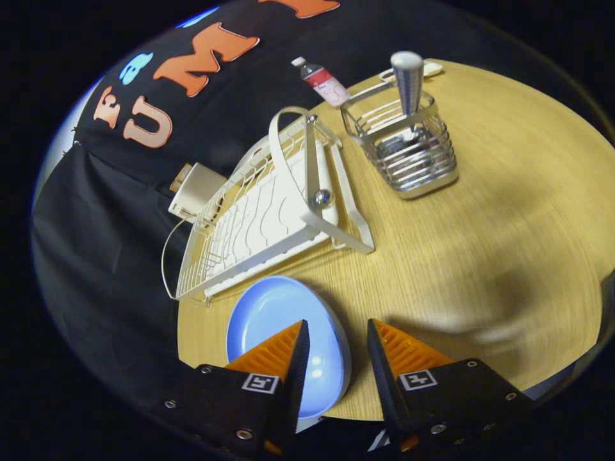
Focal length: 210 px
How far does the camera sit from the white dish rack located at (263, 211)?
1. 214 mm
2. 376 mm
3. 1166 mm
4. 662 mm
2
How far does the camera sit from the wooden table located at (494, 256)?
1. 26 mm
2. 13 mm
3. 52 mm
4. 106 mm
4
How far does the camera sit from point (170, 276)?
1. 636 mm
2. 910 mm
2
